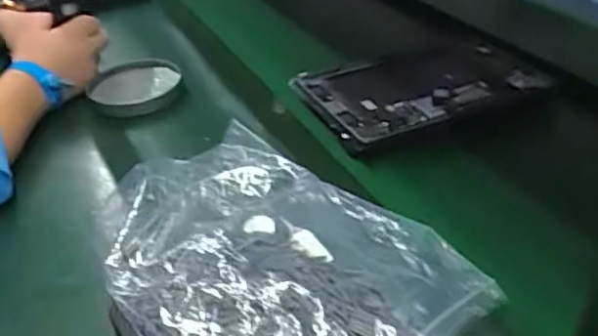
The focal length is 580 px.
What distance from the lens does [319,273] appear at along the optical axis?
41.4 cm

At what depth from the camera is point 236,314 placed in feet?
1.255

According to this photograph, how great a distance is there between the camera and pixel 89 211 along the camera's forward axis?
518mm

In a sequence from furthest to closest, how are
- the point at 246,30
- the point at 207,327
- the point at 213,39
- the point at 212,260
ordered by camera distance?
the point at 246,30 → the point at 213,39 → the point at 212,260 → the point at 207,327

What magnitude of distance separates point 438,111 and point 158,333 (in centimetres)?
37.9

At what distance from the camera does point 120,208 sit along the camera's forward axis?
503 millimetres

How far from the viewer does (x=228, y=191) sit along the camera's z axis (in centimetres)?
52.9

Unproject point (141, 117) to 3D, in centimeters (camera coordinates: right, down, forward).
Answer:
(-18.4, -5.9, 67.2)

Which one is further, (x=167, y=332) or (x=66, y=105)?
(x=66, y=105)

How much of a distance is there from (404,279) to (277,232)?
11.0 cm

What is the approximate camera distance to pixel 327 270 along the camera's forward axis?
417 millimetres

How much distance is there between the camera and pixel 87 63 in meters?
0.688

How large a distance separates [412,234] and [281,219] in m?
0.106

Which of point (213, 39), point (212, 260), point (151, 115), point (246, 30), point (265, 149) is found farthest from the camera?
point (246, 30)

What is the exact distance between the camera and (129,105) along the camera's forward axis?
0.660 m

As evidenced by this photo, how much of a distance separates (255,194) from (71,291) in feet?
0.573

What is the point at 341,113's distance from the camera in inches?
24.36

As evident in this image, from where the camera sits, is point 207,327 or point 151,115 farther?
point 151,115

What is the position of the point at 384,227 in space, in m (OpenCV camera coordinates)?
(0.069, 0.048, 0.466)

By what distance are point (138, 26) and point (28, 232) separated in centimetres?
47.3

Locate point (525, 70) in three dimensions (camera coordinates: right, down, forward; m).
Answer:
(0.268, -0.115, 0.682)

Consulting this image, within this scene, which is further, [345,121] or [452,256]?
[345,121]

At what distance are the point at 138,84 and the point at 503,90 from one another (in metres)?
0.424
